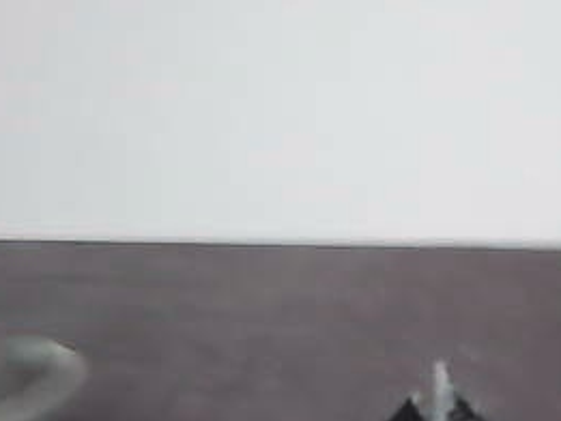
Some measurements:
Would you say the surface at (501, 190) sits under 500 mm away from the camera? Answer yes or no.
no
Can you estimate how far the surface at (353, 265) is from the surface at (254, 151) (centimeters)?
13.5 cm
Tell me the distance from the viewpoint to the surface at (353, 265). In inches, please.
31.9 in
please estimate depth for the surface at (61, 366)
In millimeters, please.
450 mm
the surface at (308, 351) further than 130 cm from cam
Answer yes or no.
no
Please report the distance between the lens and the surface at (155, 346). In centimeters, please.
71.3 cm
